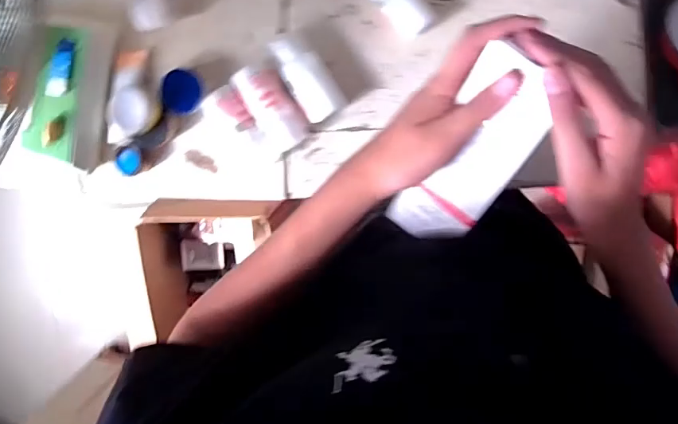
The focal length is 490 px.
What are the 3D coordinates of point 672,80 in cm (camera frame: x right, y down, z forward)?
(56.0, -19.5, 66.3)

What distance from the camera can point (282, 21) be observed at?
0.595 metres

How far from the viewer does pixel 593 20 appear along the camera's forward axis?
0.545 meters

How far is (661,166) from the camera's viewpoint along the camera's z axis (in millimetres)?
1087

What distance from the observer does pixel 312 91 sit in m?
0.561

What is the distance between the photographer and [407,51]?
571mm

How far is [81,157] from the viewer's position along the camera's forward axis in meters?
0.606

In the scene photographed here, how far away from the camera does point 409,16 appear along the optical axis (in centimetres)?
54.9

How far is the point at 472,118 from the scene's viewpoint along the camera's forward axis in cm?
30.6

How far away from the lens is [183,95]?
0.582 m
